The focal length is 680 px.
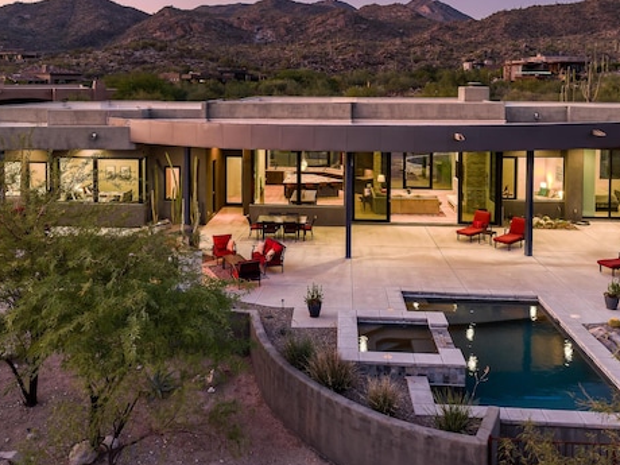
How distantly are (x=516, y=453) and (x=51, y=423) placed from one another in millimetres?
5771

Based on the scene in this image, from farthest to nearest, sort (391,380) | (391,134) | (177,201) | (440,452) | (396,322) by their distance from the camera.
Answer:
(177,201) → (391,134) → (396,322) → (391,380) → (440,452)

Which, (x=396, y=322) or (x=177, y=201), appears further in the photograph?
(x=177, y=201)

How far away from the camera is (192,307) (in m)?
8.76

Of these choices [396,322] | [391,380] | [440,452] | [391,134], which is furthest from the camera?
[391,134]

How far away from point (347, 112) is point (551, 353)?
42.8 ft

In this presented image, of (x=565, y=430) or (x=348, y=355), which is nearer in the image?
(x=565, y=430)

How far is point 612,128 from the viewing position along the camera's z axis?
1782cm

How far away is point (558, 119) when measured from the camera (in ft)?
75.6

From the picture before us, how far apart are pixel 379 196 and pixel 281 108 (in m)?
4.50

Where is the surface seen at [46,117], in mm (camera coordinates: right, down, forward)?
(-9643, -4216, 25332)

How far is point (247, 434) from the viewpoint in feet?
32.7

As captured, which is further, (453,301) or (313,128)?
(313,128)

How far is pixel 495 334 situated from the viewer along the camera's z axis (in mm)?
12524

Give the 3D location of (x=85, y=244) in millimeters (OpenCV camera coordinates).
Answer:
(-2965, 156, 9173)

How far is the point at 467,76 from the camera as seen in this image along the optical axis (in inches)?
2337

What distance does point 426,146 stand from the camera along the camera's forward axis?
54.7 feet

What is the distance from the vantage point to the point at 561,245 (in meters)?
18.7

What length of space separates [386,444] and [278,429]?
7.13 feet

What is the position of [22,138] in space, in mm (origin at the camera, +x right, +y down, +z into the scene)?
(-4467, -1474, 10777)

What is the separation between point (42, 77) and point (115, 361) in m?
73.2

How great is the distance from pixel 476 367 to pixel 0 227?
7505mm

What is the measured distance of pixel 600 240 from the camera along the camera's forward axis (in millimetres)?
19307
